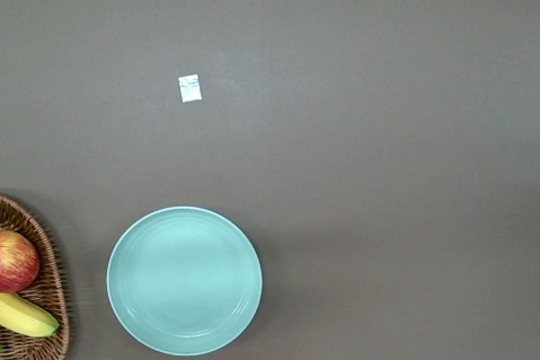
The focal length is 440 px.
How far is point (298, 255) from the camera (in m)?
0.58
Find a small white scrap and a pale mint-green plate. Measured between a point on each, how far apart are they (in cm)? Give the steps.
Small white scrap: at (189, 82), depth ≈ 53.0 cm
Pale mint-green plate: at (184, 266), depth ≈ 57.5 cm
Difference in the image plane ≈ 22.6 cm
Depth difference = 57.5 - 53.0 = 4.5 cm
Total distance = √(difference in the image plane² + depth difference²) = √(22.6² + 4.5²) = 23.0 cm
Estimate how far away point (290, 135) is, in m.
0.54
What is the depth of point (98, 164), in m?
0.55
